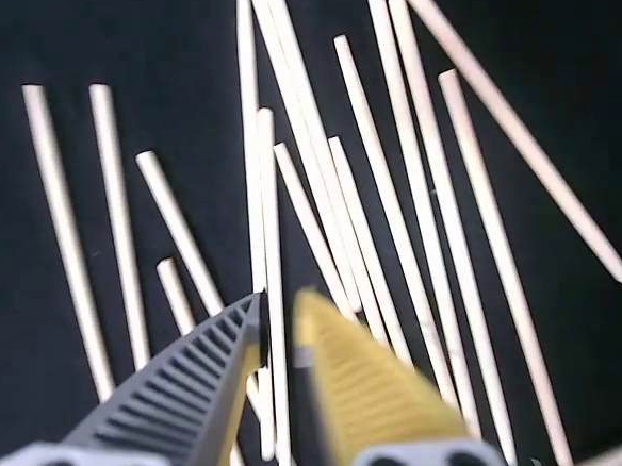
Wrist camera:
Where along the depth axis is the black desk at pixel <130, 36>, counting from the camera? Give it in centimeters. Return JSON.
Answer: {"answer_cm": 17.3}
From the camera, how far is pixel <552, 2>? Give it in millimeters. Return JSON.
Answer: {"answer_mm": 162}
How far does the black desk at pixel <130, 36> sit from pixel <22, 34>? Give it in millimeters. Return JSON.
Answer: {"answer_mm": 41}
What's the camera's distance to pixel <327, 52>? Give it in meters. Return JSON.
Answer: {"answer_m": 0.171}
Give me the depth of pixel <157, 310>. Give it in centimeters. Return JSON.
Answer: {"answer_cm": 20.1}
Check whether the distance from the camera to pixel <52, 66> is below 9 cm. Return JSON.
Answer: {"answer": false}
